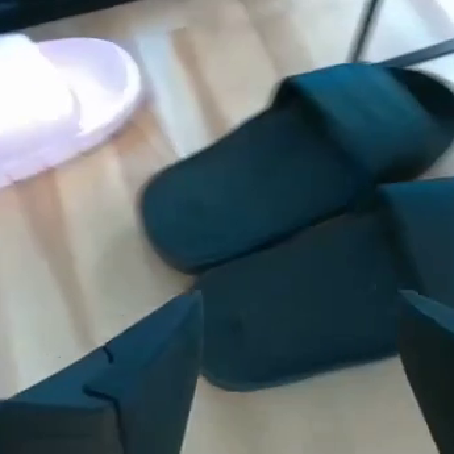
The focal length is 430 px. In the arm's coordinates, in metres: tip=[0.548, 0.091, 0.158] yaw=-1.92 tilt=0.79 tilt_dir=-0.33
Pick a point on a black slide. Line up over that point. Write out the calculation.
Black slide: pixel (357, 125)
Going straight down, the gripper lands at: (293, 375)
Error right in the image ≈ 0.042 m
Error up in the image ≈ 0.150 m
Image right, in the arm's axes = (cos(yaw), sin(yaw)) = (cos(-1.92), sin(-1.92)) = (-0.342, -0.940)
Image up, in the arm's axes = (-sin(yaw), cos(yaw)) = (0.940, -0.342)
Move = error right × image right + error up × image up = 0.042 × (-0.342, -0.940) + 0.150 × (0.940, -0.342) = (0.127, -0.091) m
New position = tip + move = (0.548, 0.091) + (0.127, -0.091) = (0.675, 0.000) m
Distance to move = √(0.127² + (-0.091)²) = 0.156 m
Lined up before the move (within 0.02 m)? 0.156 ≥ 0.02, so no
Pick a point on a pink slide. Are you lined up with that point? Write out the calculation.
Pink slide: pixel (15, 103)
Going straight down, the gripper lands at: (293, 375)
Error right in the image ≈ -0.172 m
Error up in the image ≈ 0.157 m
Image right, in the arm's axes = (cos(yaw), sin(yaw)) = (cos(-1.92), sin(-1.92)) = (-0.342, -0.940)
Image up, in the arm's axes = (-sin(yaw), cos(yaw)) = (0.940, -0.342)
Move = error right × image right + error up × image up = -0.172 × (-0.342, -0.940) + 0.157 × (0.940, -0.342) = (0.206, 0.108) m
New position = tip + move = (0.548, 0.091) + (0.206, 0.108) = (0.754, 0.199) m
Distance to move = √(0.206² + 0.108²) = 0.233 m
Lined up (within 0.02 m)? 0.233 ≥ 0.02, so no
